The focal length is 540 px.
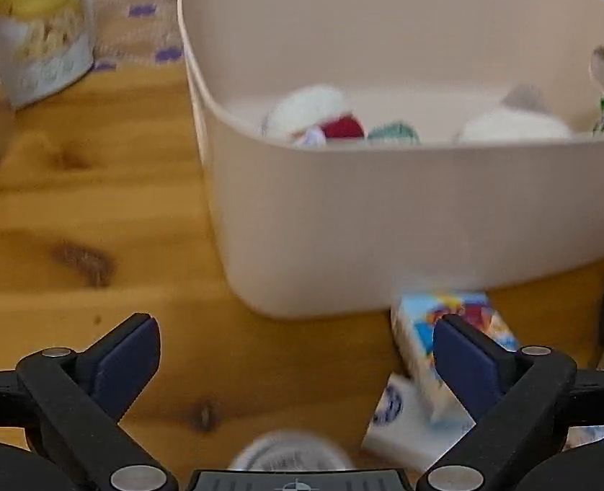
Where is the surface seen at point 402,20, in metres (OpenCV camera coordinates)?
(0.071, -0.156, 0.348)

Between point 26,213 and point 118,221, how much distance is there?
60 millimetres

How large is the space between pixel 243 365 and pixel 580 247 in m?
0.185

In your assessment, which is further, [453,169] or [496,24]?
[496,24]

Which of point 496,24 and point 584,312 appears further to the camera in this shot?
point 496,24

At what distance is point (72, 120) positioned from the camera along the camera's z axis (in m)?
0.353

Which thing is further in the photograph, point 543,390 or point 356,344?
point 356,344

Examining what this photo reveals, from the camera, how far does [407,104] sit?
386 millimetres

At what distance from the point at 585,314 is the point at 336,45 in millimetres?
238

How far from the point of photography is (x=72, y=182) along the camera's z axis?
312 millimetres

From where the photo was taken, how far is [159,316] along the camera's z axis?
0.840ft

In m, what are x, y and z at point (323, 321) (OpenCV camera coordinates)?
(0.011, 0.038, 0.263)

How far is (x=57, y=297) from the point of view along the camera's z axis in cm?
25.6

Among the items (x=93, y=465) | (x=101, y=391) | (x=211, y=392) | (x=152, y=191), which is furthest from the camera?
(x=152, y=191)

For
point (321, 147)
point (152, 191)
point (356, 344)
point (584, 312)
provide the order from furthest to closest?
point (152, 191) > point (584, 312) > point (356, 344) > point (321, 147)

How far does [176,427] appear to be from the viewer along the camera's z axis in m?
0.219

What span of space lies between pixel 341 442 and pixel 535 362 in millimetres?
142

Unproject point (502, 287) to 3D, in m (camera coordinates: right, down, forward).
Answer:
(0.112, 0.025, 0.285)

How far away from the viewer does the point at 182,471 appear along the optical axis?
20.6 centimetres

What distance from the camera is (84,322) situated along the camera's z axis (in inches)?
9.77

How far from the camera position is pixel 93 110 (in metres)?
0.362

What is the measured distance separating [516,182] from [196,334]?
159 millimetres

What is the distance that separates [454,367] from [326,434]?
11.1cm
